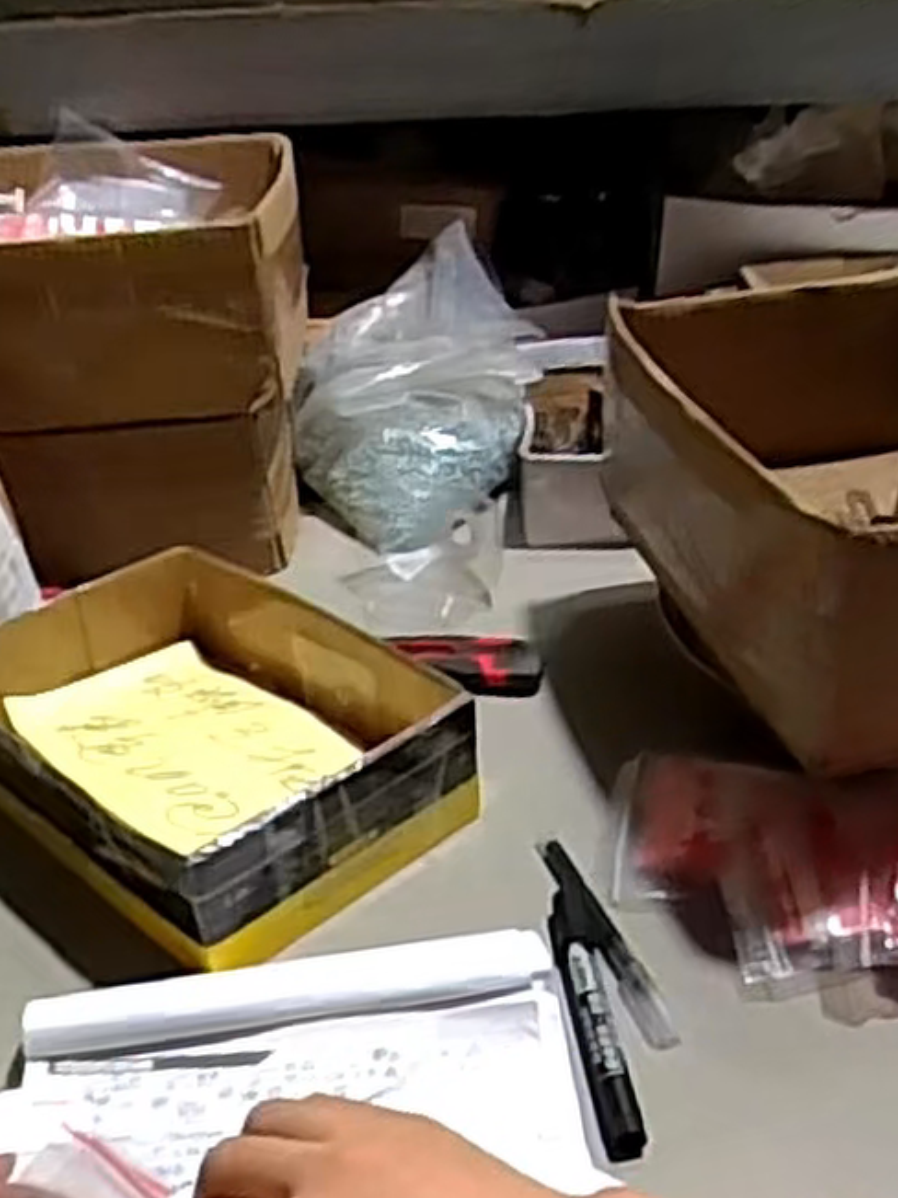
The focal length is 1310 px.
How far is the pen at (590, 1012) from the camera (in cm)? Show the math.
Edges: (557, 891), (629, 1164)
Real span across the view ≈ 12.0 cm
Span in pixels = √((629 − 557)² + (1164 − 891)²) = 282 px
Distance from the camera = focal length × real span ÷ span in pixels = 1310 × 12.0 ÷ 282 = 55.7 cm
